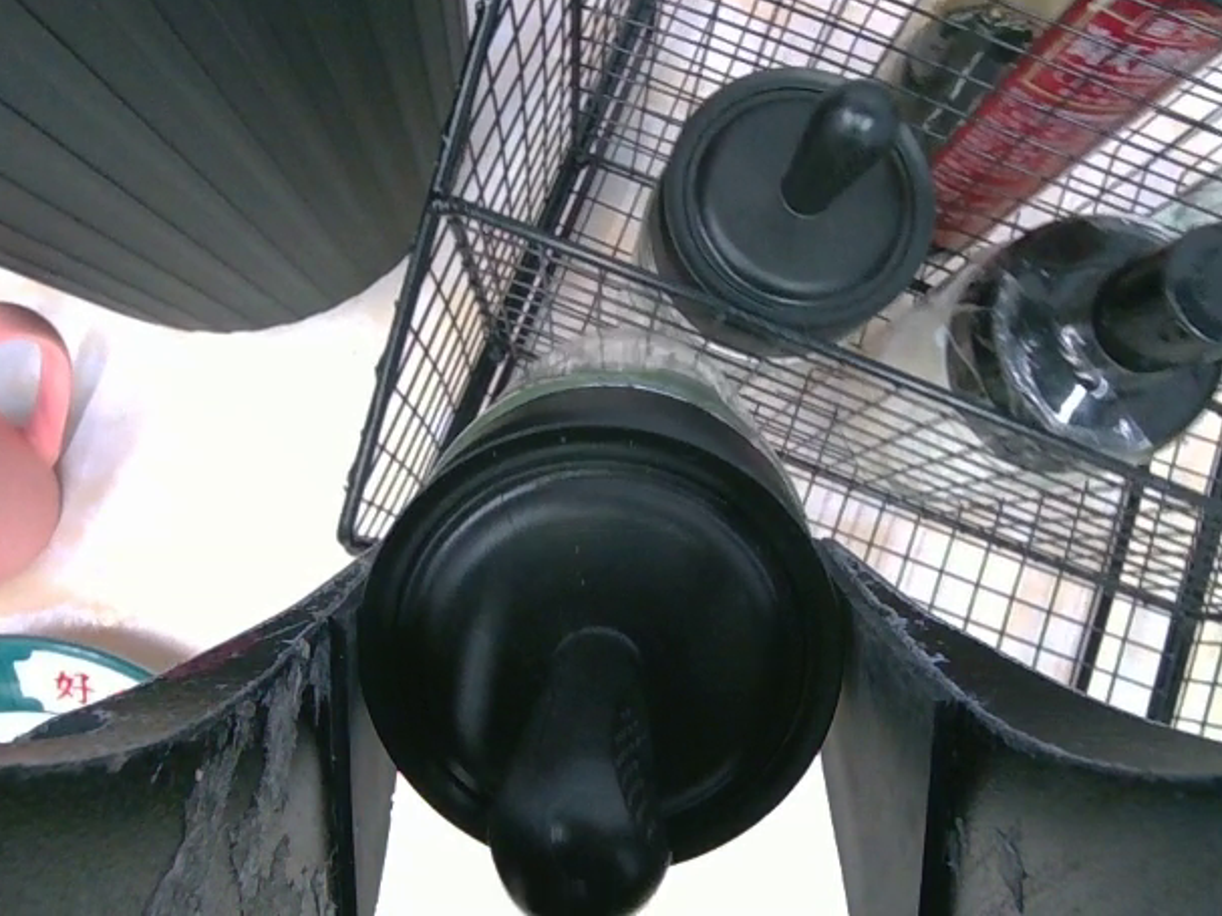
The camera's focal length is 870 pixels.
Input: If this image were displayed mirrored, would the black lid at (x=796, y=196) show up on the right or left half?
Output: left
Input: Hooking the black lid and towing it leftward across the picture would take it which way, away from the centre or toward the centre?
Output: toward the centre
